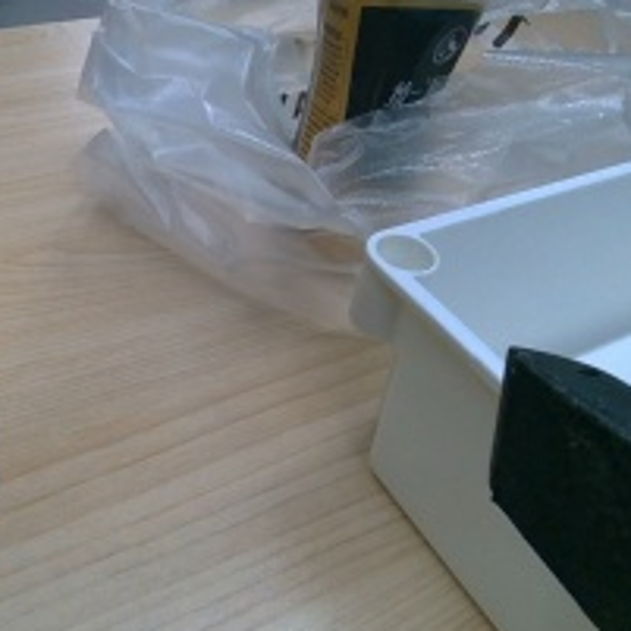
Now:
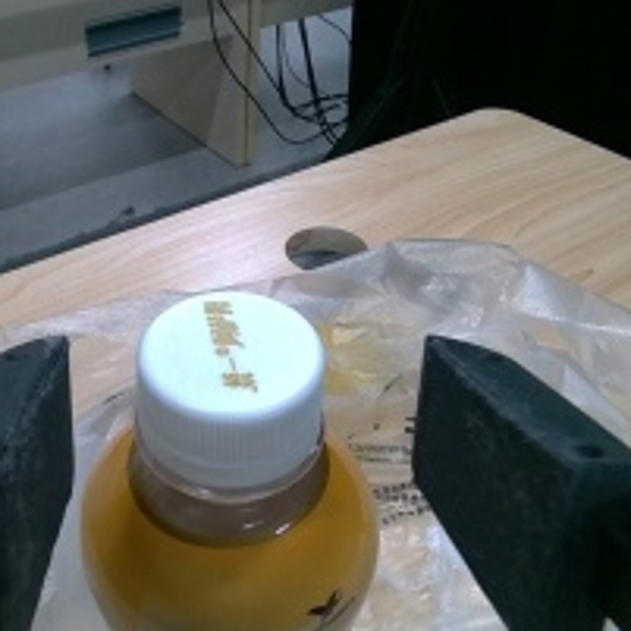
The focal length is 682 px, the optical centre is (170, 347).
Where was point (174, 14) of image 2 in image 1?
out of view
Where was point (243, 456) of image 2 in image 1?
out of view
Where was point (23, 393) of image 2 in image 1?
on the gripper
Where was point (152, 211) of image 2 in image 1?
hidden
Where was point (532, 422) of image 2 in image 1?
on the gripper
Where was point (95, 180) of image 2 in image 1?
hidden
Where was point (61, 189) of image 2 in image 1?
hidden
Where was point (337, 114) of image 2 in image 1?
hidden
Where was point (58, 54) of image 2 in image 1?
out of view
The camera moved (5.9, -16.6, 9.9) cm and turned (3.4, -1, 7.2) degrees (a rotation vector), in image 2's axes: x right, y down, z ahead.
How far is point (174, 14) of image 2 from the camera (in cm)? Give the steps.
In image 1: out of view, so can't triangulate
Depth ~ 138.7 cm
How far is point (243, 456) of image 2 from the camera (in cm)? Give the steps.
In image 1: out of view, so can't triangulate
Depth ~ 10.2 cm
